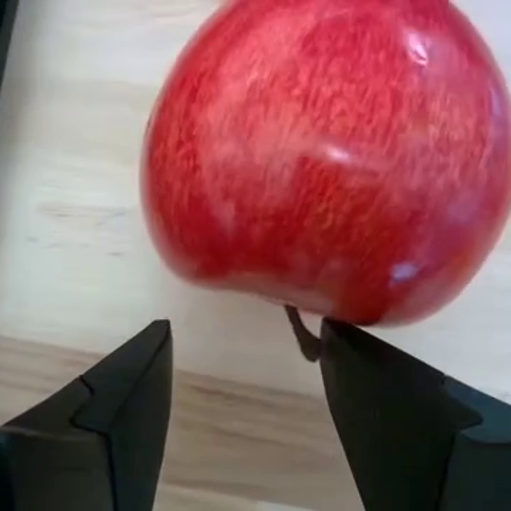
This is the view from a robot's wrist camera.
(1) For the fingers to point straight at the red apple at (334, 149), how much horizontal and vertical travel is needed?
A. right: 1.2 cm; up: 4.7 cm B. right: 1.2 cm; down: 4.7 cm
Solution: A
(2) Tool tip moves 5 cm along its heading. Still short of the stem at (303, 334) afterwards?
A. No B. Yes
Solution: A
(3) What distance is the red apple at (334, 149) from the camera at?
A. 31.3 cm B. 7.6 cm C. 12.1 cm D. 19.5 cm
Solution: B
